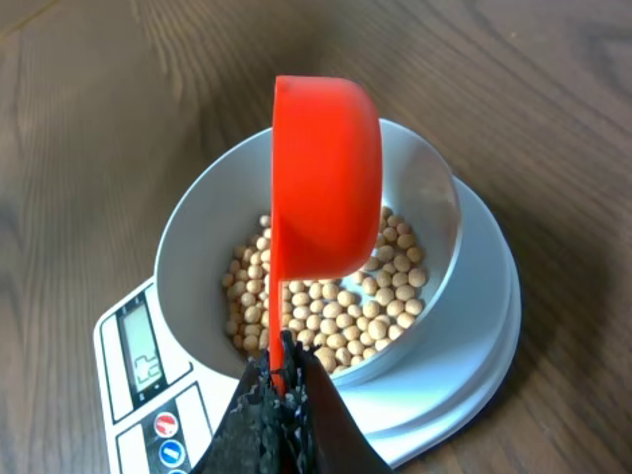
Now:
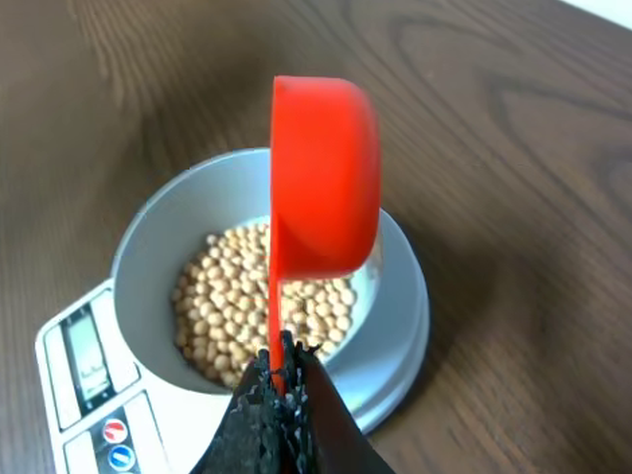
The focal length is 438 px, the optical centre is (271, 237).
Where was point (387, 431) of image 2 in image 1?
[472, 437]
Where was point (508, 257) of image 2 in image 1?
[623, 234]
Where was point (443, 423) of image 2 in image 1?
[543, 432]
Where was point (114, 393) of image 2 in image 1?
[166, 385]
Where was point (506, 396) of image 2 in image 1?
[629, 403]
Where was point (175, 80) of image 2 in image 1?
[232, 68]
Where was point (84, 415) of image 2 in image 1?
[136, 407]
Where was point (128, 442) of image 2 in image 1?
[179, 436]
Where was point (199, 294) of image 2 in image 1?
[251, 278]
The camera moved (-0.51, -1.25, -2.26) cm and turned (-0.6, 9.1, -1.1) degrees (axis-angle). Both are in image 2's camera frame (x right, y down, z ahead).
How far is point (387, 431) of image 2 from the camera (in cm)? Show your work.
Same point in image 1: (472, 437)
Lens distortion: small
With the camera's turn undone = (472, 437) rotated by (0.6, -9.1, 1.1) degrees = (389, 423)
Parallax in y = 423 - 431 = -8 px, too small to triangulate
Estimated depth ≈ 21.3 cm
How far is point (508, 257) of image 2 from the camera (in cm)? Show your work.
Same point in image 1: (623, 234)
Lens distortion: small
With the camera's turn undone = (623, 234) rotated by (0.6, -9.1, 1.1) degrees = (521, 235)
Parallax in y = 235 - 257 = -22 px
Pixels from centre = 235 - 237 = -2 px
Depth = (focal length * move down - pixels from centre * move ahead) / parallax = (438 * (-1.25) - (-2) * (-2.26)) / (-22) = (-547.5 - 4.52) / (-22) = -552.02 / (-22) = 25.1 cm
